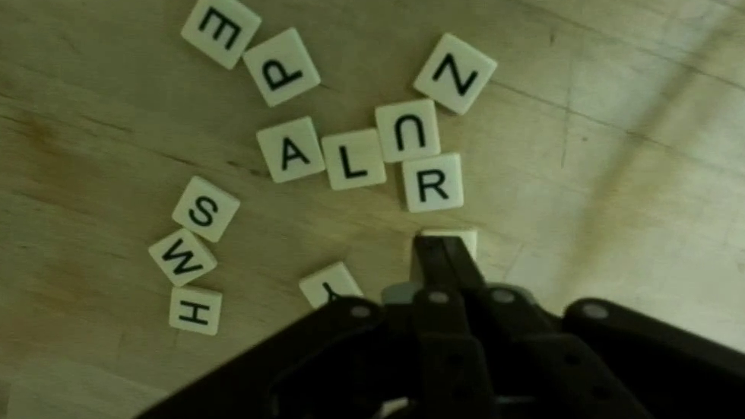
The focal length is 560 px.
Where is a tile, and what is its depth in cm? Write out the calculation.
Position in the image: (456, 73)
Endpoints: (429, 59), (481, 90)
Size in the image = sqrt((481 - 429)**2 + (90 - 59)**2) = 61 px
Physical size ~ 1.9 cm
Distance from the camera = focal length * physical size / size in the image = 560 * 1.9 / 61 = 17.4 cm
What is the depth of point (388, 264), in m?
0.202
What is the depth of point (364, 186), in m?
0.191
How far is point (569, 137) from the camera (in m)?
0.178
